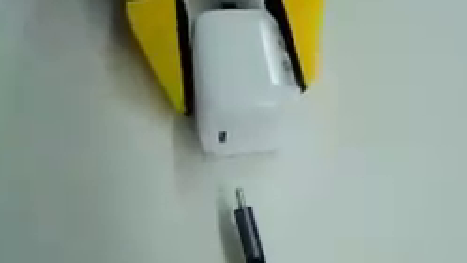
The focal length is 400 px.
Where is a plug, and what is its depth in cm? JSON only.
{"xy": [246, 226], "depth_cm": 13.4}
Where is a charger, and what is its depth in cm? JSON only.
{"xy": [241, 83], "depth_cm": 14.0}
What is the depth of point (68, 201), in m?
0.14
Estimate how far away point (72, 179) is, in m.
0.14
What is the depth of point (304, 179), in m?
0.16
